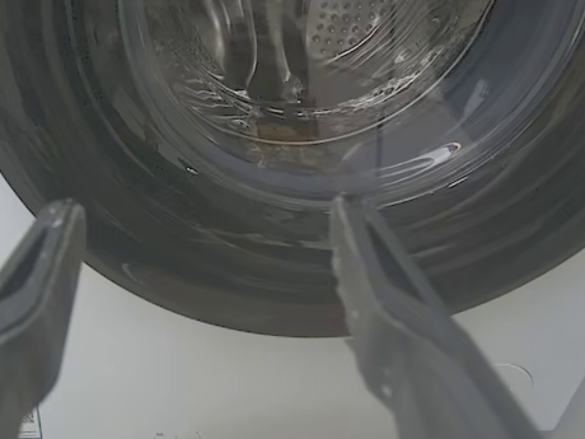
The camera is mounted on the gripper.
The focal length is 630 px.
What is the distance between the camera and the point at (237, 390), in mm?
607
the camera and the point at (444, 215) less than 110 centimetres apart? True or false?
true
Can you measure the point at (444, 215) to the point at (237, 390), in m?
0.262
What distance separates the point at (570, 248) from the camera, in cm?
50.9
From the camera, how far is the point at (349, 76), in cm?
48.2
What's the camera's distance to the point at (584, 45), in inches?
17.2
